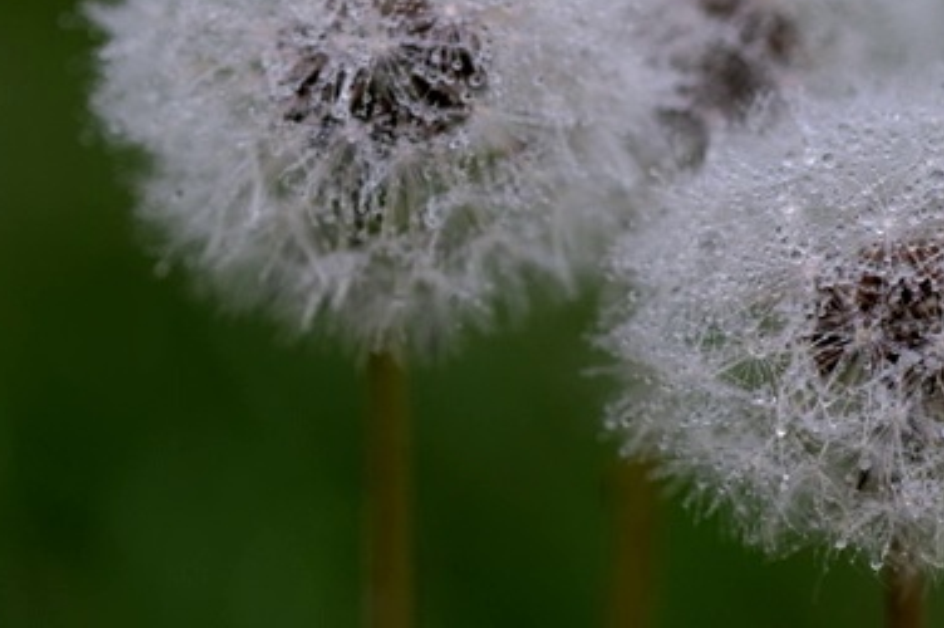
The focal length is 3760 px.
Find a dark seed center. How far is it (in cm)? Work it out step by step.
Position in the image: (392, 71)
Edges: (289, 81), (475, 59)
Apparent size = √((475 − 289)² + (81 − 59)²) = 187 px
Actual size ≈ 1.4 cm
Distance from the camera = focal length × actual size / apparent size = 3760 × 1.4 / 187 = 28.1 cm
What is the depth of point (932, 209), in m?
0.261
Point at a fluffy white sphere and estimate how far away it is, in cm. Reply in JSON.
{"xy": [915, 330], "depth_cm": 25.7}
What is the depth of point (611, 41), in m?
0.281
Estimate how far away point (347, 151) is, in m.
0.271
